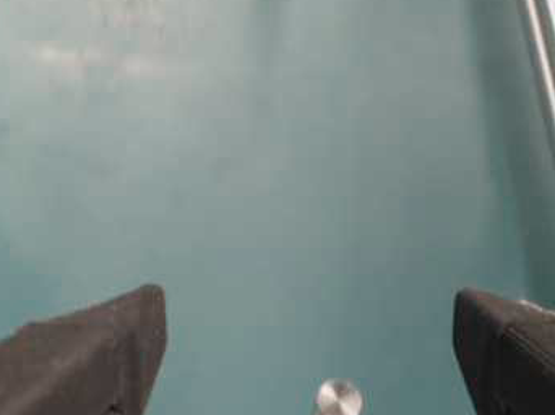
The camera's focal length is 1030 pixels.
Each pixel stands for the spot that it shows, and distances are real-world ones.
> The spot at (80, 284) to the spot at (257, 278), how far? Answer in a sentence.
As the crow flies, the spot at (80, 284) to the spot at (257, 278) is 6.5 cm.
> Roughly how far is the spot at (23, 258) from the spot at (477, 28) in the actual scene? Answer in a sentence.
In the real scene, the spot at (23, 258) and the spot at (477, 28) are separated by 23.1 cm, point to point.
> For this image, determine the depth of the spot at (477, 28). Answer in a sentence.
The picture puts the spot at (477, 28) at a depth of 47.7 cm.
